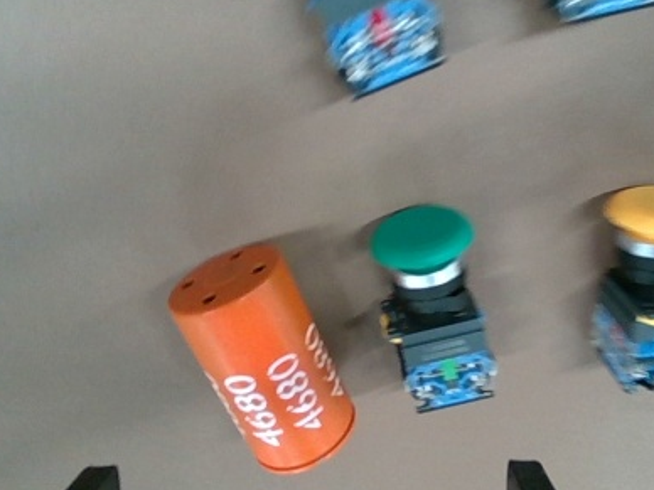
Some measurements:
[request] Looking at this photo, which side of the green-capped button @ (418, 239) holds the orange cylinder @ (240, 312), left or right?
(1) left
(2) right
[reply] 1
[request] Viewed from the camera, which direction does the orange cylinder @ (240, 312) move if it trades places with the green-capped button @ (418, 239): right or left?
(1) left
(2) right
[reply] 2
